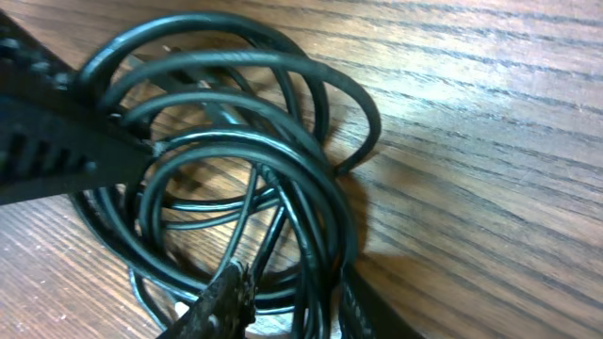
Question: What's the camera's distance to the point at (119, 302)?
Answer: about 14.3 cm

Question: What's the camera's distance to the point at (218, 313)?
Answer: about 6.4 cm

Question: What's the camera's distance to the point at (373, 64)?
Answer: about 11.0 cm

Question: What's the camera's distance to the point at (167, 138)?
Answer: about 9.5 cm

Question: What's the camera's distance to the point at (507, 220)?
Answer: about 9.6 cm

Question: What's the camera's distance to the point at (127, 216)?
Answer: about 10.8 cm

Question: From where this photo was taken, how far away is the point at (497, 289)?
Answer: about 9.6 cm

